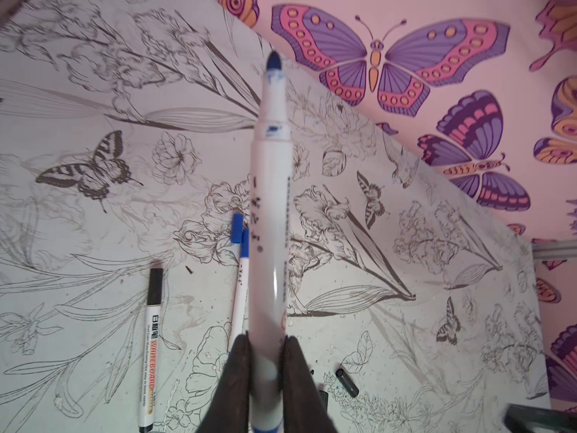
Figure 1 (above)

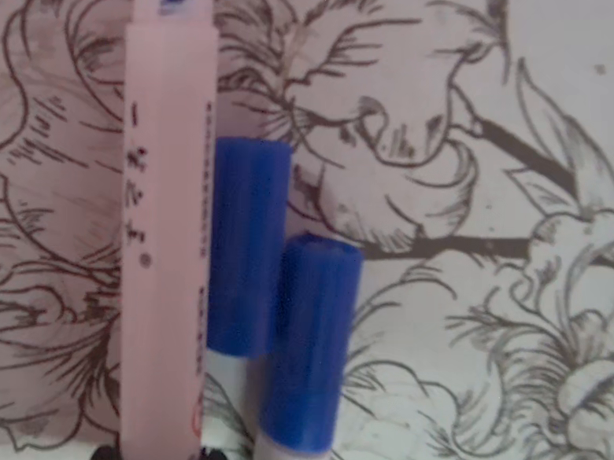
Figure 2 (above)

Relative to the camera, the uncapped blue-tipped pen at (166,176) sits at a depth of 7 centimetres.
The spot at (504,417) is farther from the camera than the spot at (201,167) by 6 centimetres.
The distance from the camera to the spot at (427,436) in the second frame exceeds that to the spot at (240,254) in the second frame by 4 centimetres.
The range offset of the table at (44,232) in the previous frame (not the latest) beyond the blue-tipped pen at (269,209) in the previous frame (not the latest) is 13 centimetres.
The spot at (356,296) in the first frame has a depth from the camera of 39 centimetres.
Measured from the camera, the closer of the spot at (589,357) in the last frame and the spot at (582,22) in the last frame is the spot at (582,22) in the last frame.
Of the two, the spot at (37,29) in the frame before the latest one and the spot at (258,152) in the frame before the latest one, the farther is the spot at (37,29) in the frame before the latest one.
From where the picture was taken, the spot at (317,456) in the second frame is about 10 centimetres away.
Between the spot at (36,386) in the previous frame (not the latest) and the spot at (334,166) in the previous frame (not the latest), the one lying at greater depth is the spot at (334,166) in the previous frame (not the latest).
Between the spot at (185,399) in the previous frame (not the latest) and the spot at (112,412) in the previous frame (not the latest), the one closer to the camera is the spot at (112,412) in the previous frame (not the latest).
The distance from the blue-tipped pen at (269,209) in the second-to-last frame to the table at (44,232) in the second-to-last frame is 26 centimetres.
